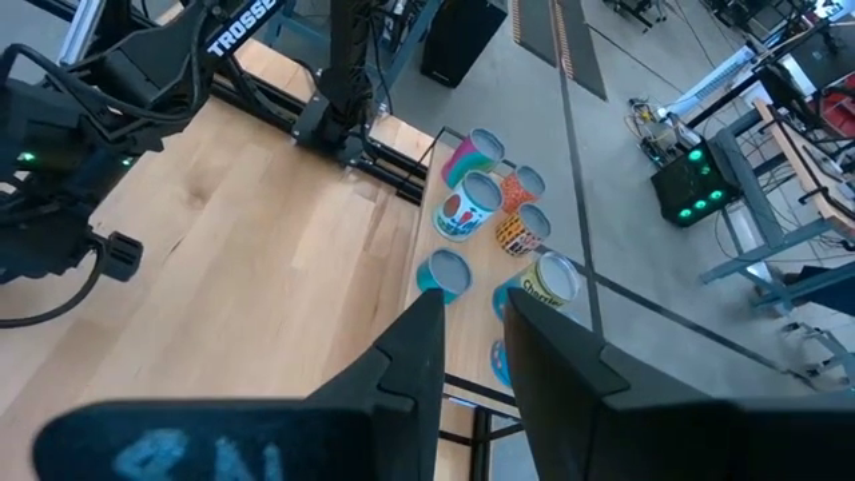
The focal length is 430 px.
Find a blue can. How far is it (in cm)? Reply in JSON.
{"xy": [444, 273], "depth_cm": 53.1}
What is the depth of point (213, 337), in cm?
53.0
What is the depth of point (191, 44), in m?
0.372
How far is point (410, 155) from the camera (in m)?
0.891
